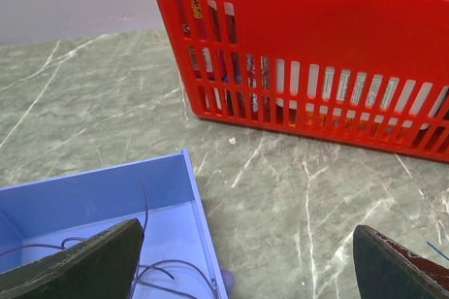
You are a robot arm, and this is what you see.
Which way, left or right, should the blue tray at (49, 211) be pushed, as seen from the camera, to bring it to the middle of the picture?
Right.
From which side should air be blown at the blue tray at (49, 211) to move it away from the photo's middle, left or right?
Right.
